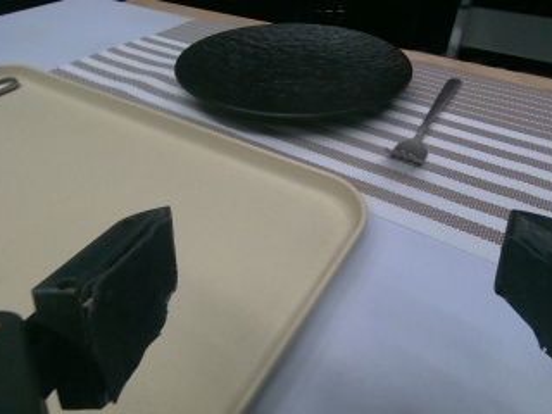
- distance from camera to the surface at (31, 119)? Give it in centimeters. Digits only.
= 30.4
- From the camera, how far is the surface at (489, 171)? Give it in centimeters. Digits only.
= 24.7
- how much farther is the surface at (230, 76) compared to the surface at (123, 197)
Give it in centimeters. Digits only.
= 10.8
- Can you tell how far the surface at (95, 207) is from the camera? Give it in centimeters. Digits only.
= 22.6
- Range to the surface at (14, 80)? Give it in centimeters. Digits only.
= 34.8
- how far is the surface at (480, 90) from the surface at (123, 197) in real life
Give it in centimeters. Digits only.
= 32.1
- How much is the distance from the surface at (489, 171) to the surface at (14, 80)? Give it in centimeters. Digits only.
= 40.2
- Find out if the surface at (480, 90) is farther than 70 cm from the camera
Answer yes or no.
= No.
